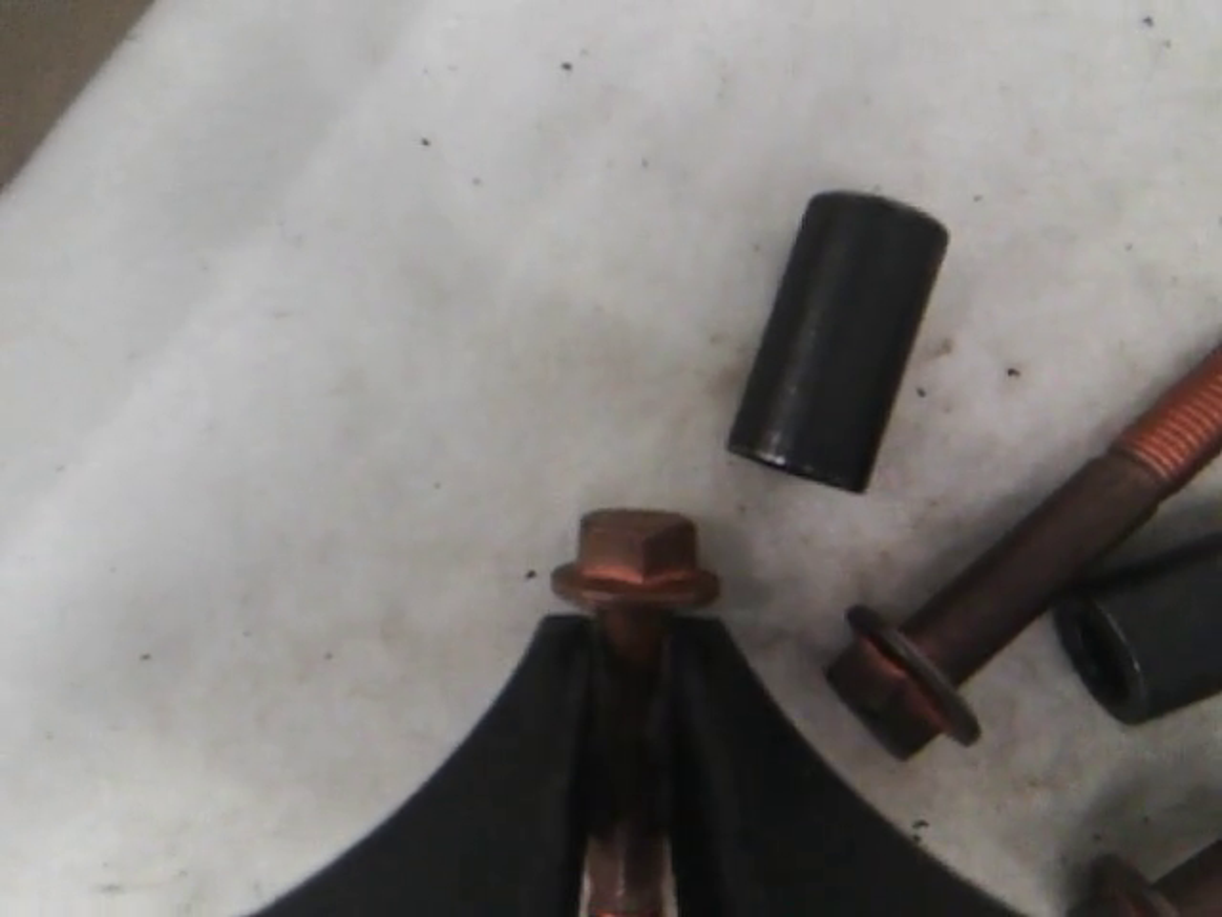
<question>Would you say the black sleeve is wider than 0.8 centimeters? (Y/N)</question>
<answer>Y.</answer>
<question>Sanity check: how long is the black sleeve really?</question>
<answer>3.8 centimeters.</answer>
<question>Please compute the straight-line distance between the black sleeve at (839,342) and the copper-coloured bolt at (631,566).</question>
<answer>4.0 centimeters.</answer>
